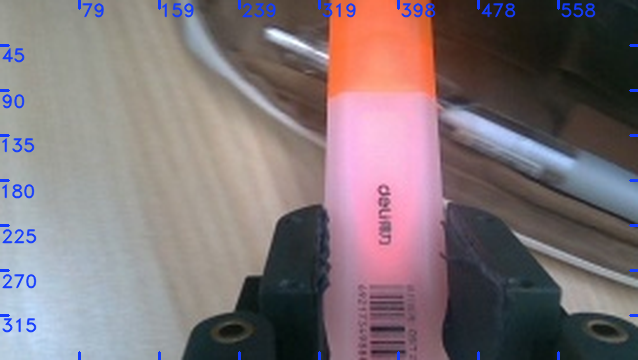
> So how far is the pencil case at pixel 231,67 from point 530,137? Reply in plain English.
Looks like 0.086 m.
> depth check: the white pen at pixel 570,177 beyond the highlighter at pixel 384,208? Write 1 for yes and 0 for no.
1
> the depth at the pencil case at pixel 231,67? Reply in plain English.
The camera is 0.151 m from the pencil case at pixel 231,67.
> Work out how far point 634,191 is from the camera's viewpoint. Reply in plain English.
0.130 m.
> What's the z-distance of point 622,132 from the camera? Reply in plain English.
About 0.139 m.
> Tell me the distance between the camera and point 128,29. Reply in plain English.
Somewhere near 0.177 m.
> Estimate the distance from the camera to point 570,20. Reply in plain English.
Close to 0.161 m.
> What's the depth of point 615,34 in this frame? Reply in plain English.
Roughly 0.158 m from the viewpoint.
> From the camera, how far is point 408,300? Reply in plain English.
0.082 m or so.
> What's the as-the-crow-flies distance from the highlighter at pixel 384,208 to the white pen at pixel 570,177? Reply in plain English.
Somewhere around 0.072 m.
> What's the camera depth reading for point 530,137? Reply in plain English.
About 0.138 m.
